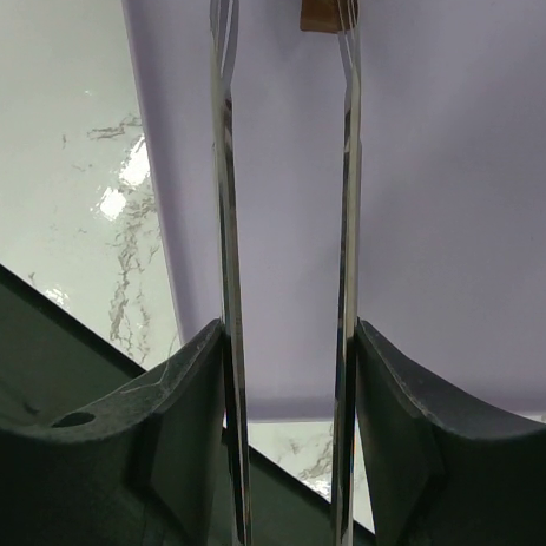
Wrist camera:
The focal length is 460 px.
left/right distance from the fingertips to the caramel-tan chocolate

With respect to the gripper tips, the lateral displacement of the caramel-tan chocolate is 1.2 centimetres right.

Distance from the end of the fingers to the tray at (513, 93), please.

The tray is located 14.8 centimetres from the end effector's fingertips.

